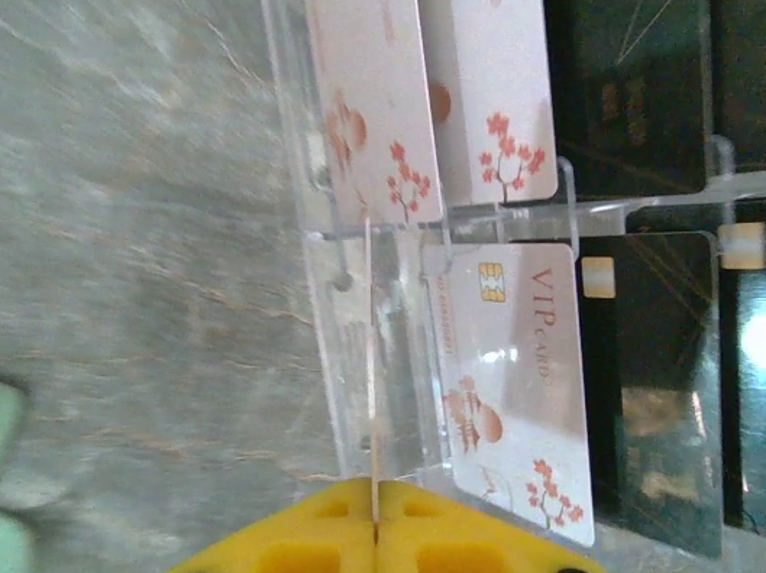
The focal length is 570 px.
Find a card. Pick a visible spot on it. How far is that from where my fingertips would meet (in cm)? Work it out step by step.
Where the fingertips would meet: pixel (378, 506), depth ≈ 9.3 cm
Card: pixel (504, 304), depth ≈ 16.0 cm
Ahead = object depth - fingertip depth = 16.0 - 9.3 = 6.7 cm
Right of the fingertips ≈ 3.6 cm
Down from the fingertips ≈ -3.2 cm
Straight-line distance = sqrt(ahead^2 + right^2 + down^2) = sqrt(6.7^2 + 3.6^2 + (-3.2)^2) = 8.3 cm
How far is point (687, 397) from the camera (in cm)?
14.2
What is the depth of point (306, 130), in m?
0.191
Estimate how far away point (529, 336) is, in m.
0.156
